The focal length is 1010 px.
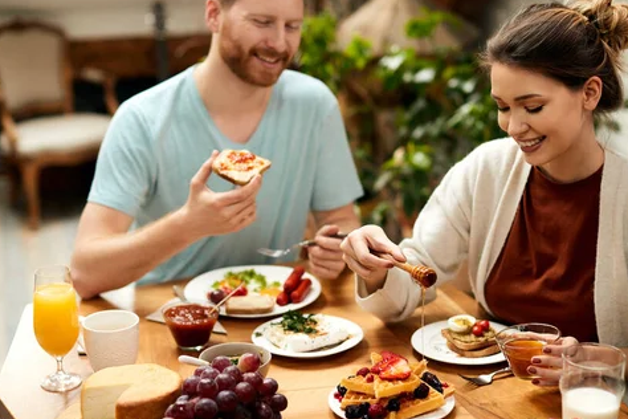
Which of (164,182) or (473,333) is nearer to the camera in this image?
(473,333)

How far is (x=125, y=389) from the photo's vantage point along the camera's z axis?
5.88 feet

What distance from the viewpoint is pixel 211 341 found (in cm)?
216

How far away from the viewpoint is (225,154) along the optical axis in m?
2.38

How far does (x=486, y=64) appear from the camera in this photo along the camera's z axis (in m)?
2.19

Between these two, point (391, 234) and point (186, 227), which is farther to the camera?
point (391, 234)

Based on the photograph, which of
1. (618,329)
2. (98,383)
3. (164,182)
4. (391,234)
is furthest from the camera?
(391,234)

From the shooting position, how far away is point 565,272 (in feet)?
7.19

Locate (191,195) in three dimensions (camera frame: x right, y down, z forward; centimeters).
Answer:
(-28, -3, 229)

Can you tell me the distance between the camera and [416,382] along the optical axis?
1824mm

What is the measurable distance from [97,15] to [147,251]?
14.1 ft

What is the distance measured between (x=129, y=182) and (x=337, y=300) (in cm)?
61

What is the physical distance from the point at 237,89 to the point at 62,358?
0.90 m

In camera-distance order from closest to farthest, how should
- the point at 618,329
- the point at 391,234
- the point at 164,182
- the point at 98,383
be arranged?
the point at 98,383, the point at 618,329, the point at 164,182, the point at 391,234

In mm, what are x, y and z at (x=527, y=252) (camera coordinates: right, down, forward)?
(485, 98, 2273)

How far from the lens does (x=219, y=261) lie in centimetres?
267

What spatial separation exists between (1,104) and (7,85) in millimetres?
171

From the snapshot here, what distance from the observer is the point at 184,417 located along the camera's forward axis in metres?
1.68

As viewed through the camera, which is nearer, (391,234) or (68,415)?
(68,415)

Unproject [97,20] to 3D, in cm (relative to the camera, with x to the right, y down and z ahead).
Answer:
(-136, -118, 634)

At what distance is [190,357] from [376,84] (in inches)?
131

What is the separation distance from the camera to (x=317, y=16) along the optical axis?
5.47 metres

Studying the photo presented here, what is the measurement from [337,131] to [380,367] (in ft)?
3.53
